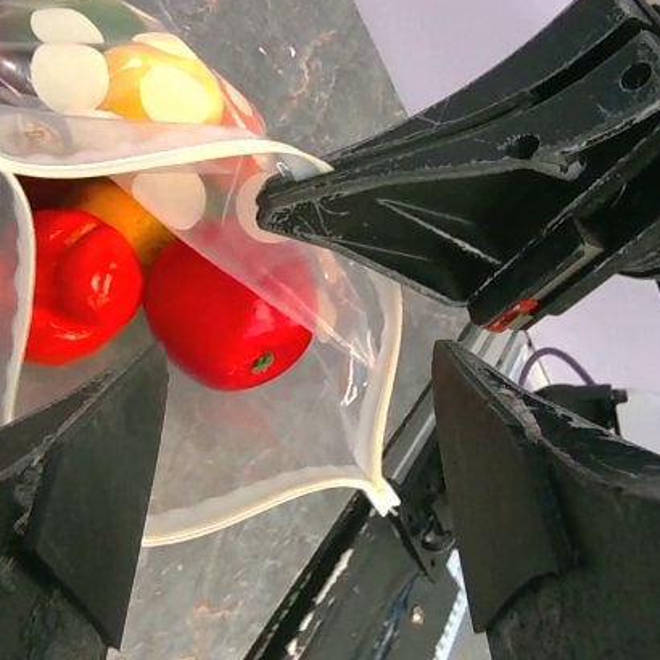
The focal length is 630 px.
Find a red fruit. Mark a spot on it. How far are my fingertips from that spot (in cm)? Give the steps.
Where the fingertips would meet: pixel (296, 354), depth ≈ 14.9 cm
Red fruit: pixel (87, 266), depth ≈ 23.2 cm
Forward = object depth - fingertip depth = 23.2 - 14.9 = 8.3 cm
Right of the fingertips ≈ -7.9 cm
Down from the fingertips ≈ -2.2 cm
Distance = √(forward² + right² + down²) = √(8.3² + (-7.9)² + (-2.2)²) = 11.7 cm
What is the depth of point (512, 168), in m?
0.18
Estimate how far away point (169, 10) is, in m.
0.44
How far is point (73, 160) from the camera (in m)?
0.16
